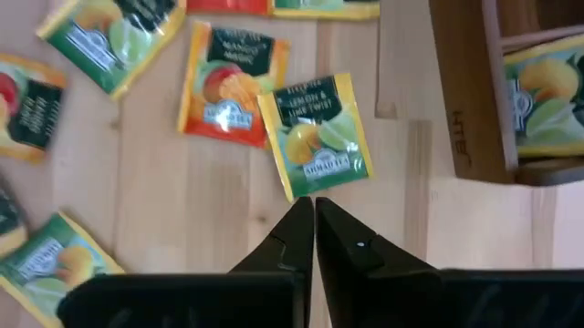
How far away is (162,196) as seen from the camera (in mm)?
205

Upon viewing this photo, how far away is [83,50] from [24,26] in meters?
0.042

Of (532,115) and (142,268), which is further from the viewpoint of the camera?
(142,268)

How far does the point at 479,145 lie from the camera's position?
0.183 m

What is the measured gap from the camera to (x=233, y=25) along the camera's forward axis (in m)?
0.203

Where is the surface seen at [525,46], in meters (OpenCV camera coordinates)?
(0.145, -0.072, 0.181)

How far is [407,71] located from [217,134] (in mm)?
141

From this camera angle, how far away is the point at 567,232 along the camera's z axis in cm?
22.5

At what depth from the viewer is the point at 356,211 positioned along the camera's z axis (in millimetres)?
214

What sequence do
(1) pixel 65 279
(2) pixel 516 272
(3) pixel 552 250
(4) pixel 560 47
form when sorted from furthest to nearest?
(3) pixel 552 250 → (1) pixel 65 279 → (4) pixel 560 47 → (2) pixel 516 272

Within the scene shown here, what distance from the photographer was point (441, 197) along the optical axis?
21.8cm

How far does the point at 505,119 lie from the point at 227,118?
0.165 meters

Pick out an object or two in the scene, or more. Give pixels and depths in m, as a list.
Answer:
- orange mango sachet (224, 84): 0.200 m
- green lemon-and-lime sachet (318, 135): 0.204 m
- wooden tray (494, 87): 0.161 m

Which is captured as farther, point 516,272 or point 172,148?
point 172,148

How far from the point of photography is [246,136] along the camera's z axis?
20.3cm

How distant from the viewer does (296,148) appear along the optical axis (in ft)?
0.671

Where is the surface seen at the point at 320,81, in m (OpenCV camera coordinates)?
(0.021, -0.056, 0.204)

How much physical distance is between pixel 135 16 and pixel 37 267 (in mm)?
180
